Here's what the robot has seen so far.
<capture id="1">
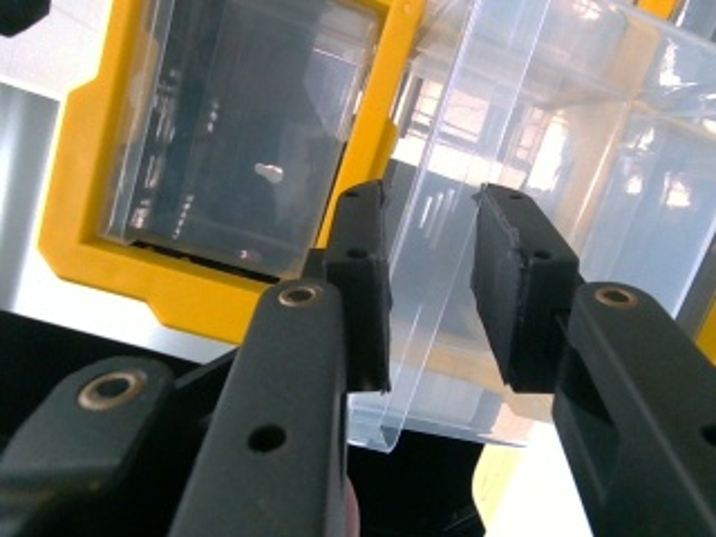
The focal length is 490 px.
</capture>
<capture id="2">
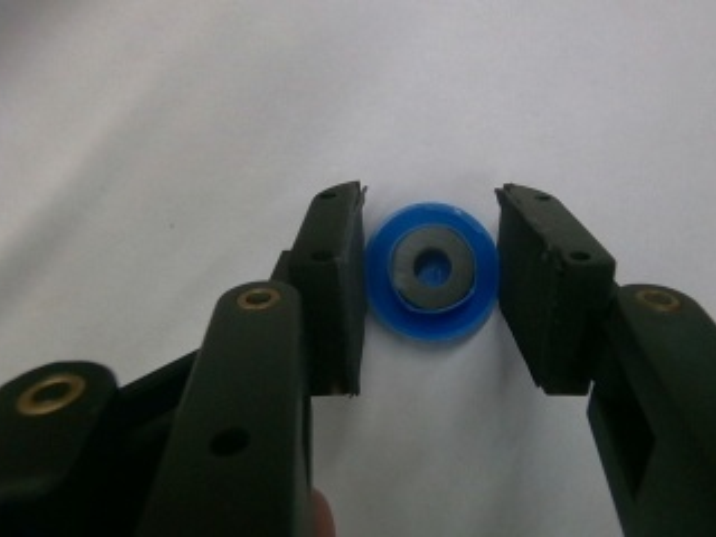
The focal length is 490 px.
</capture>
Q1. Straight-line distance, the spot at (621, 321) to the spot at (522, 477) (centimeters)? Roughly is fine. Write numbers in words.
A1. Five centimetres.

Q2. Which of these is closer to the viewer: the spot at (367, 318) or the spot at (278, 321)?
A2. The spot at (278, 321).

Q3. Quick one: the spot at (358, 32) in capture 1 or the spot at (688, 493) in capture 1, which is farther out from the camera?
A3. The spot at (358, 32) in capture 1.

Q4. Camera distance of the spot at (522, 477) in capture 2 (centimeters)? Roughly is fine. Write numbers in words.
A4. Ten centimetres.

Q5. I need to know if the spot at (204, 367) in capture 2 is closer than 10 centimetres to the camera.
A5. Yes.

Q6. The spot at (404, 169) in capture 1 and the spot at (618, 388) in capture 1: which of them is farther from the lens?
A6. The spot at (404, 169) in capture 1.

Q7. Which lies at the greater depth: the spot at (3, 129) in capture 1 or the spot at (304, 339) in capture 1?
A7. The spot at (3, 129) in capture 1.

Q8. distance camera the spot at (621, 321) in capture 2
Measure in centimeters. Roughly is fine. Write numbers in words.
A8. Seven centimetres.

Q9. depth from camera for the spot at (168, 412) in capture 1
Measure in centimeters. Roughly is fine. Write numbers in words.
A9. Six centimetres.

